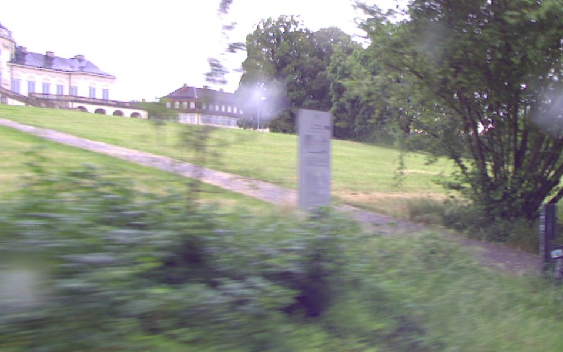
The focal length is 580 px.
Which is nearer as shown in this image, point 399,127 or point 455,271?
point 455,271

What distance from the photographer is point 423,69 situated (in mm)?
10917

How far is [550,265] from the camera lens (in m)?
6.55

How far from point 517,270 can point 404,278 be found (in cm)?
162

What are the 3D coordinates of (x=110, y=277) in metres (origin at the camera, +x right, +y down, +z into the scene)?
(-1.34, 0.77, 4.68)

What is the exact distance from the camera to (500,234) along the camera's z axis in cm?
1019

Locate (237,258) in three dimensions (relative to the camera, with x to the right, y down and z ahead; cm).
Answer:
(-37, 69, 505)

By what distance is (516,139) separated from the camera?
12053 mm

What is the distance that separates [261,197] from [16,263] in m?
8.64

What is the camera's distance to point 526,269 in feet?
22.5

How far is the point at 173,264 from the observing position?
5.45 metres

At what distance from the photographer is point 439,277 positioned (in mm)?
6330

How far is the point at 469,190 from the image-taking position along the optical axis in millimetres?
11164

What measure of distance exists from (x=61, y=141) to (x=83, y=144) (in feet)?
2.30

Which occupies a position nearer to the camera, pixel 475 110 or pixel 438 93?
pixel 438 93

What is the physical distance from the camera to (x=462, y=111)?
1136 cm

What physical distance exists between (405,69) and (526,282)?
565cm

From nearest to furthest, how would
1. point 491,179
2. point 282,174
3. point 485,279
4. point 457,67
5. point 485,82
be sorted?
point 282,174, point 485,279, point 485,82, point 457,67, point 491,179

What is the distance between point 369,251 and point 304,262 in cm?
168

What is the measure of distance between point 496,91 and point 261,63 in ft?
18.0

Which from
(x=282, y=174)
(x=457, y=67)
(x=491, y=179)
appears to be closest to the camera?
(x=282, y=174)

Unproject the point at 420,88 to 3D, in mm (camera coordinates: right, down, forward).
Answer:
(2615, -1573, 10784)

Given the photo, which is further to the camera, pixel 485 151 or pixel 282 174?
pixel 485 151
